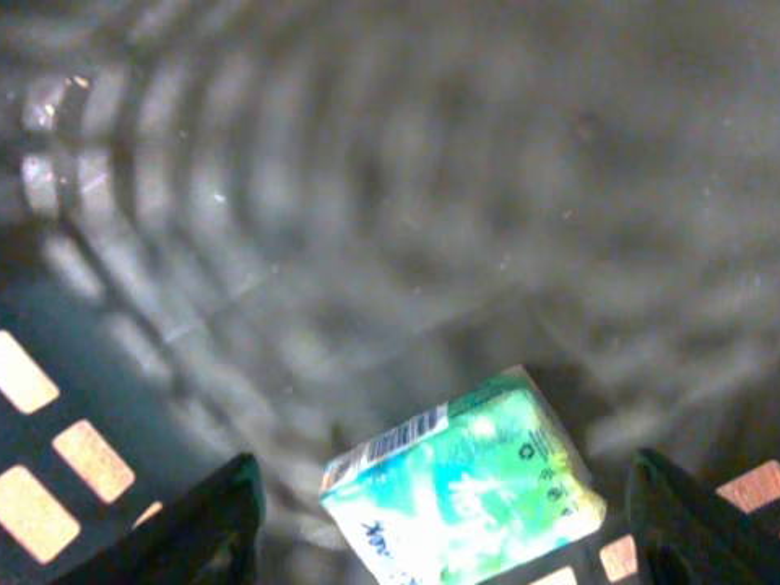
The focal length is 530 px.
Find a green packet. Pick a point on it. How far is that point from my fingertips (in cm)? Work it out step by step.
Where the fingertips would meet: pixel (444, 480), depth ≈ 9.5 cm
Green packet: pixel (457, 496), depth ≈ 15.8 cm
Forward = object depth - fingertip depth = 15.8 - 9.5 = 6.3 cm
Right of the fingertips ≈ 0.3 cm
Down from the fingertips ≈ 2.7 cm
Total distance = √(forward² + right² + down²) = √(6.3² + 0.3² + 2.7²) = 6.9 cm
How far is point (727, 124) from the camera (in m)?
0.155
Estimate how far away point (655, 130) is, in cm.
15.6
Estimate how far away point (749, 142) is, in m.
0.155
